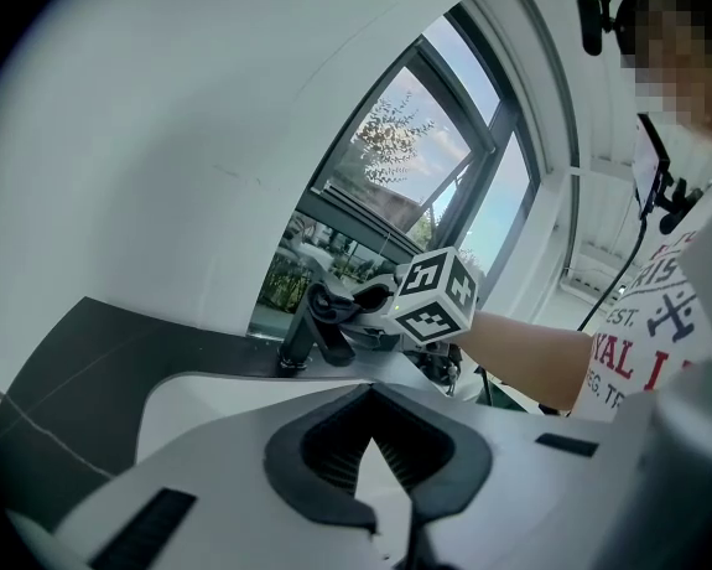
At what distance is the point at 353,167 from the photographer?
2.073 feet

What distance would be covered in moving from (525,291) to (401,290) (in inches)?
72.93

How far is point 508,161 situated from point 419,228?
109.5 centimetres

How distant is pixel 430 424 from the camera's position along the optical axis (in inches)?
2.35

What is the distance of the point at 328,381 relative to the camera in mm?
350

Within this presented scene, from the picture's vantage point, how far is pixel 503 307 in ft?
4.252

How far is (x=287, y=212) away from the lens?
1.030 feet

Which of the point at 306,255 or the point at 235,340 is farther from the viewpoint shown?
the point at 306,255

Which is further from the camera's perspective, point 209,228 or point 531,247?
point 531,247

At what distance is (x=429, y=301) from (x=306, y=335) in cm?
23.4

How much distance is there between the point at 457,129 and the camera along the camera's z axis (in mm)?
741

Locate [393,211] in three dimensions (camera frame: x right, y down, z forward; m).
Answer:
(0.159, -0.325, 0.782)

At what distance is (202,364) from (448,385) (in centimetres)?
145.4

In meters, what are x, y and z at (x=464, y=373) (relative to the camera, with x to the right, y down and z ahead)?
(0.965, 0.791, 1.410)

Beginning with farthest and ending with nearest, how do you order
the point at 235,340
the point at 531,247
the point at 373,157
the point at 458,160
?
the point at 531,247 → the point at 458,160 → the point at 373,157 → the point at 235,340

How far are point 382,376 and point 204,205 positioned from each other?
518 mm

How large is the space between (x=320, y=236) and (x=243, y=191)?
1.580 feet

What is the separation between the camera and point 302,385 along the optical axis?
1.019ft

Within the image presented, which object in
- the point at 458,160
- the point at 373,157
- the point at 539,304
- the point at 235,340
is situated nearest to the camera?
the point at 235,340

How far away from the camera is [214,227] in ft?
0.876

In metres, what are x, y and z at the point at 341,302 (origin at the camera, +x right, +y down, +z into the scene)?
(-0.021, 0.026, 0.267)

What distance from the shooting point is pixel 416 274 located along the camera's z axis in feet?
0.660
